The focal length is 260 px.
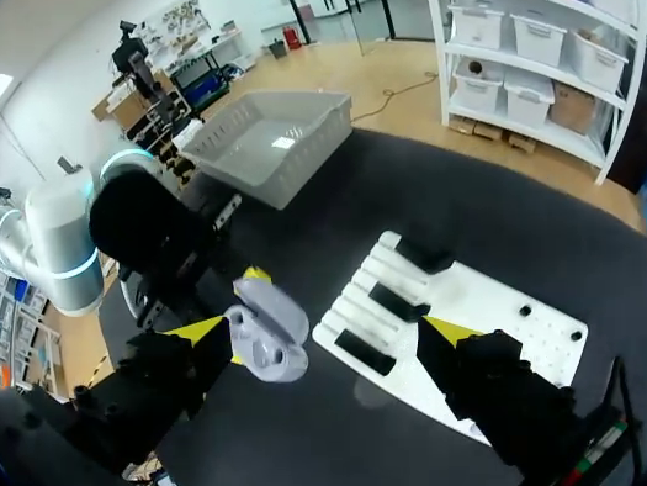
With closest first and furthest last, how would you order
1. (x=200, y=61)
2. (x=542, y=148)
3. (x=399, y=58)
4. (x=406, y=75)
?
1. (x=542, y=148)
2. (x=406, y=75)
3. (x=399, y=58)
4. (x=200, y=61)

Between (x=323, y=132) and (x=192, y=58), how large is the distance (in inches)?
150.39

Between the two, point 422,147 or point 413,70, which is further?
point 413,70

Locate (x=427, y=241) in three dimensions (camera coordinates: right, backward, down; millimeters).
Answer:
(126, -302, -1)

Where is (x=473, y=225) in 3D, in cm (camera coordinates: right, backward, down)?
(18.9, -29.0, -2.1)

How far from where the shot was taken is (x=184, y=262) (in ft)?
0.57

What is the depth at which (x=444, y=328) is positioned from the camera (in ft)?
0.29

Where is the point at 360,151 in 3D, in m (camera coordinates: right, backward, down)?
(0.062, -0.423, -0.157)

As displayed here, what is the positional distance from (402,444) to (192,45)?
173.68 inches

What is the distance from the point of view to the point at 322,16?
2713 mm

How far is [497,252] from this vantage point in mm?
262

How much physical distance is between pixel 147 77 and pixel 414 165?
6.957ft

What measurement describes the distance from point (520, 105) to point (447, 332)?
5.084ft

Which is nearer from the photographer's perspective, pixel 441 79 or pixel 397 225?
pixel 397 225

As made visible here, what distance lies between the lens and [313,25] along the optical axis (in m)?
2.91

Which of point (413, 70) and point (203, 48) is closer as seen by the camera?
point (413, 70)

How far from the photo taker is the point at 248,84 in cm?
293.7

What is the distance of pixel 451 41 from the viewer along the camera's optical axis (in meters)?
0.97

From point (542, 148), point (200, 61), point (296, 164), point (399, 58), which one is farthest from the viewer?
point (200, 61)

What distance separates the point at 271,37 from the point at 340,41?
1311mm

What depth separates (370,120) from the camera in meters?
1.71

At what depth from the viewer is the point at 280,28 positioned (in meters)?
3.12

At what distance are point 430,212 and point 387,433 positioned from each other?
27.1 centimetres
